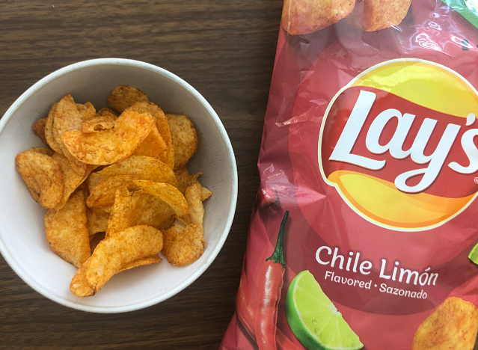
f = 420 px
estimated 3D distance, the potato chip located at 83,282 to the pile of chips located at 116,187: 2.3 inches
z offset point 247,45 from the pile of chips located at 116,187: 1.7 inches
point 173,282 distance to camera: 10.0 inches
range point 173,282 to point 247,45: 6.7 inches
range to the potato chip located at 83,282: 9.6 inches
